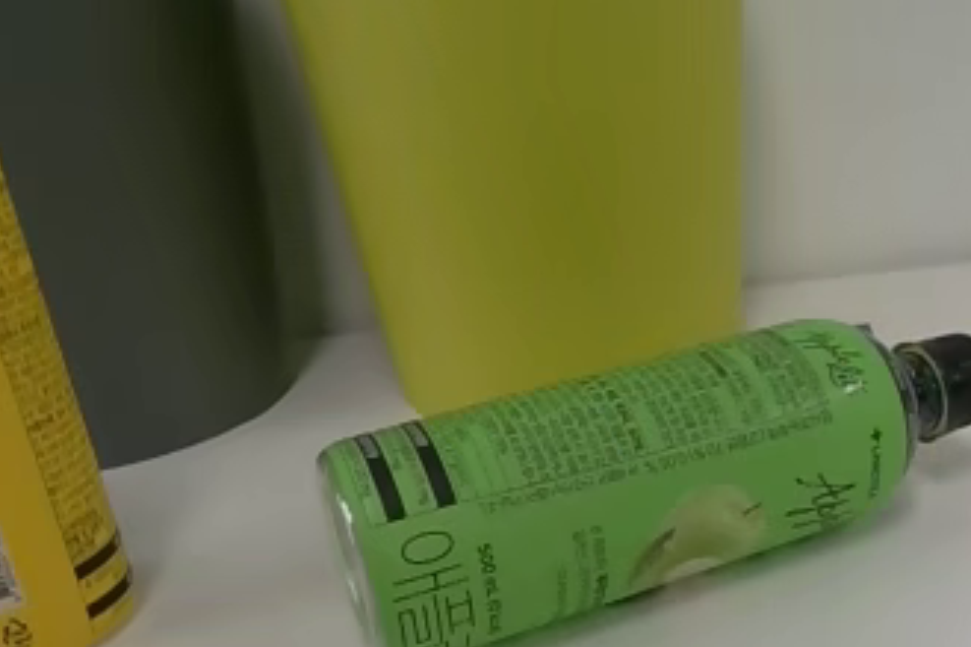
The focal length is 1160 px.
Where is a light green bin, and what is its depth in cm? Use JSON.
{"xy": [532, 78], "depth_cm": 41.1}
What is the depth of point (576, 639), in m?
0.322
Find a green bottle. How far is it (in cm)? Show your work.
Location: (638, 491)
Edges: (641, 364), (699, 575)
Size in the image = √((699 - 641)² + (575 - 364)²) = 219 px
Actual size ≈ 6.1 cm
Depth = focal length · actual size / size in the image = 1160 · 6.1 / 219 = 32.3 cm
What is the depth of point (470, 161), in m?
0.425
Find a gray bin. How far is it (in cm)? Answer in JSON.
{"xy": [72, 163], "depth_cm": 44.0}
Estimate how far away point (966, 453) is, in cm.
39.7
